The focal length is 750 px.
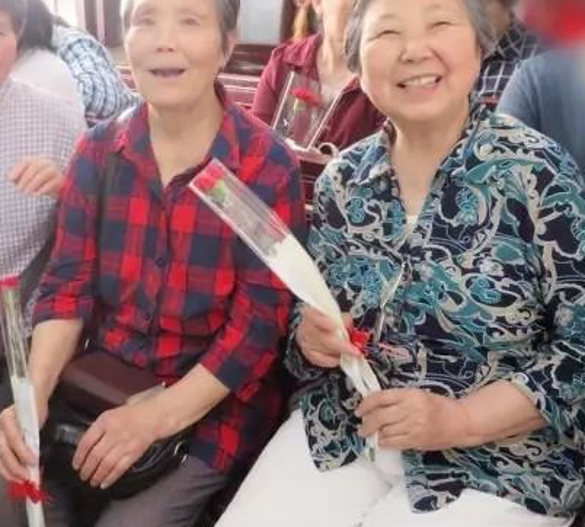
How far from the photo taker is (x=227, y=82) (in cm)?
168

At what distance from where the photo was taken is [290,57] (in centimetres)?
153

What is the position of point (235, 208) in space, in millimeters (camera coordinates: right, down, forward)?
(-63, -59, 809)

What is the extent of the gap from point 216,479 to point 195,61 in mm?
575

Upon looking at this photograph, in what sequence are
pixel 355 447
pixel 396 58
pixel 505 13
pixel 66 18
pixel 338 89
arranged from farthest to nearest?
pixel 338 89
pixel 66 18
pixel 355 447
pixel 396 58
pixel 505 13

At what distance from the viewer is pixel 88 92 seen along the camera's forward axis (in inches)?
57.2

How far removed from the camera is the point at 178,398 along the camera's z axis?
40.1 inches

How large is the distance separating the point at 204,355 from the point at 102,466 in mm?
199

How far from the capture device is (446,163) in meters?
0.90

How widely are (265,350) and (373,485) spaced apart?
0.75ft

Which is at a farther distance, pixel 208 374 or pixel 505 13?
pixel 208 374

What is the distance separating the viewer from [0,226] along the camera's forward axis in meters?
1.19

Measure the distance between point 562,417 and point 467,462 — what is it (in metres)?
0.12

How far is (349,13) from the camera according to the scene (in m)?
0.94

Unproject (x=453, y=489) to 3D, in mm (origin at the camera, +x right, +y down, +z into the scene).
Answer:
(187, 264, 900)

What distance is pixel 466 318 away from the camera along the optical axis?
2.94ft

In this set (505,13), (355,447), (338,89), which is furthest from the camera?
(338,89)

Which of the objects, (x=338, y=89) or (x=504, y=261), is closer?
(x=504, y=261)

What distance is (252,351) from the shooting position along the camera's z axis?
3.42ft

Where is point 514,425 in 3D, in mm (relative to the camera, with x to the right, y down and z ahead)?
(252, 184, 879)

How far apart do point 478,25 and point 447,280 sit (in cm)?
30

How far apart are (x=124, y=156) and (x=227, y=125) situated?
0.51 ft
